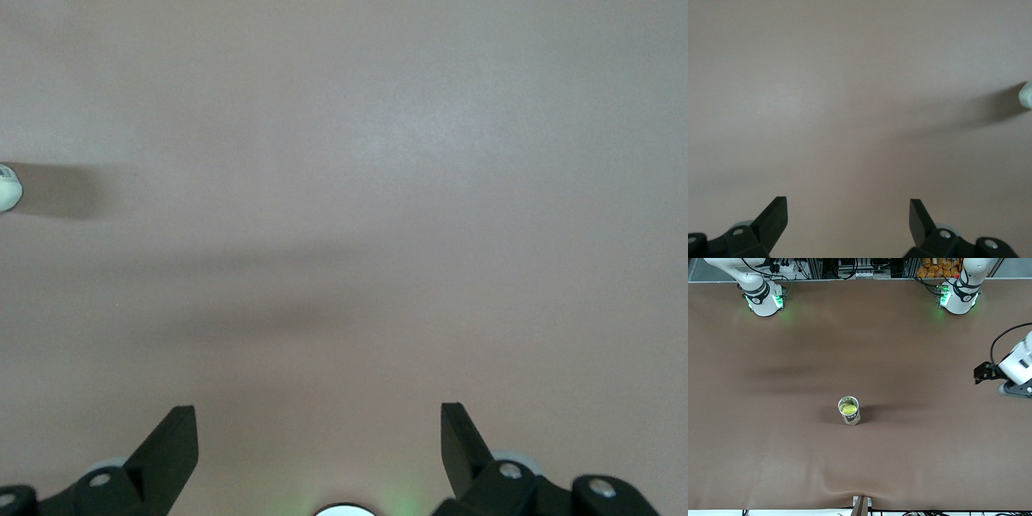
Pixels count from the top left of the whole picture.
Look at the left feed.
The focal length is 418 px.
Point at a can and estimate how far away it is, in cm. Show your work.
Location: (7, 188)
Edge pixels: (11, 169), (11, 208)
Apparent size = 208 - 169 = 39 px
Physical size ≈ 5.9 cm
Distance from the camera = focal length × physical size / apparent size = 418 × 5.9 / 39 = 63.2 cm
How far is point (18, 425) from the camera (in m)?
0.700
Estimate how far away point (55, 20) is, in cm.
57.6
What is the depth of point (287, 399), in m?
0.679
